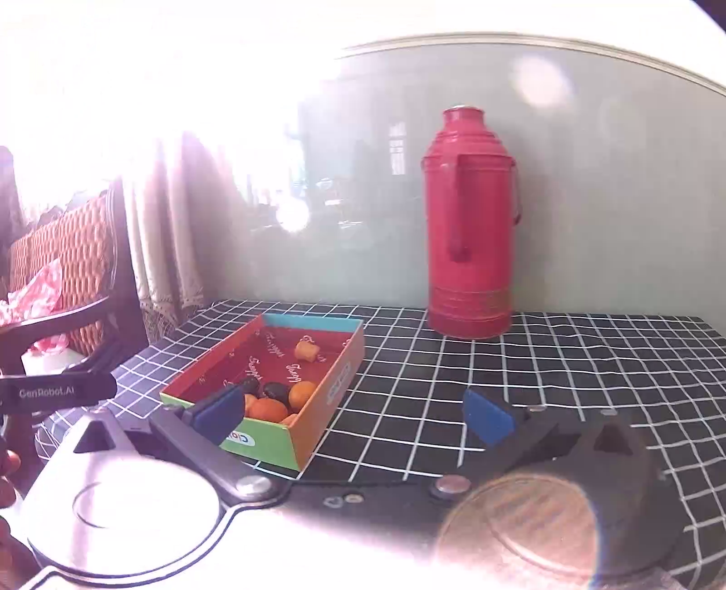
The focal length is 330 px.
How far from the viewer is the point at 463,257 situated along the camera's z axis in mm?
458

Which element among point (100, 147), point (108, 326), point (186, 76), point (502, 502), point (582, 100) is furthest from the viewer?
point (100, 147)

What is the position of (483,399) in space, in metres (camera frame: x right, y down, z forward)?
(0.044, 0.031, 0.108)

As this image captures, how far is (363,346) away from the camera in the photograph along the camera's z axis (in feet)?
1.533

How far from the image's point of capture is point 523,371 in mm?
398

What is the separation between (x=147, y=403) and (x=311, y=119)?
594 mm

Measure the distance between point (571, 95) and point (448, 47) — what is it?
246mm

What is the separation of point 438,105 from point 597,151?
0.312 meters

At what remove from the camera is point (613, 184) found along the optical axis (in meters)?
0.455

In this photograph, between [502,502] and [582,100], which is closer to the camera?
[502,502]

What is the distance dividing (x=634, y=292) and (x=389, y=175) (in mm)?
543

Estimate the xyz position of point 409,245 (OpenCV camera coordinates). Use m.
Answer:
(0.106, -0.120, 0.631)

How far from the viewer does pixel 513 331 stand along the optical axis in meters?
0.507

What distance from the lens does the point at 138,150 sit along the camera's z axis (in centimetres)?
58.7

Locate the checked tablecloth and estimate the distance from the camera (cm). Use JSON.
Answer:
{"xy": [567, 363], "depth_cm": 39.5}

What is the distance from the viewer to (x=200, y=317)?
66.8 centimetres

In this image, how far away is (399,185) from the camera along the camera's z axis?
0.601m

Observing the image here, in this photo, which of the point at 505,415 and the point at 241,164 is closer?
the point at 505,415
